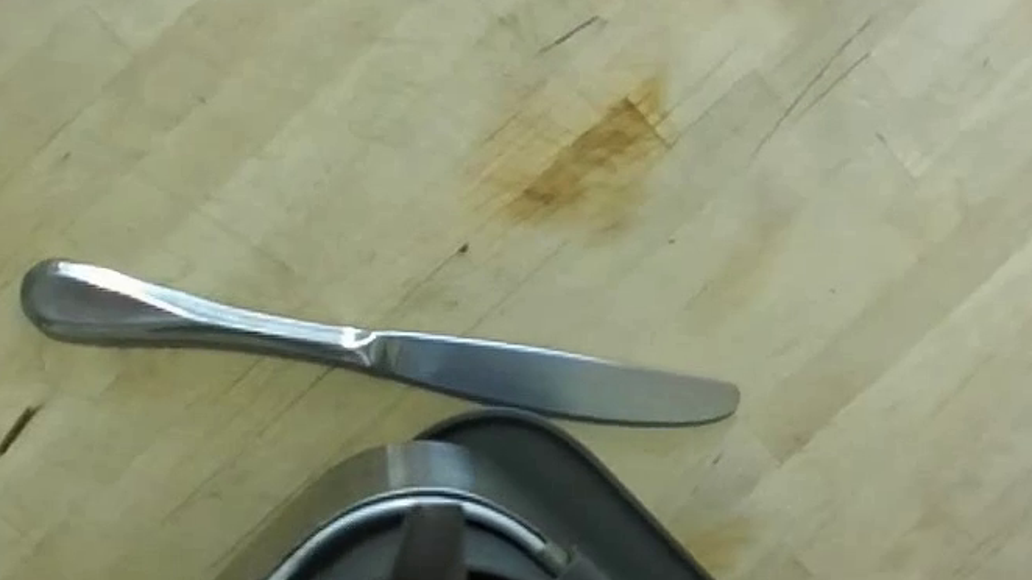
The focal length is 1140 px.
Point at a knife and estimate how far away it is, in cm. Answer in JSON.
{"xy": [373, 350], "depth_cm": 39.6}
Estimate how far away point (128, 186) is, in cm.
38.0
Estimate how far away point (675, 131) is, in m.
0.400
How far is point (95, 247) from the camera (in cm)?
38.3
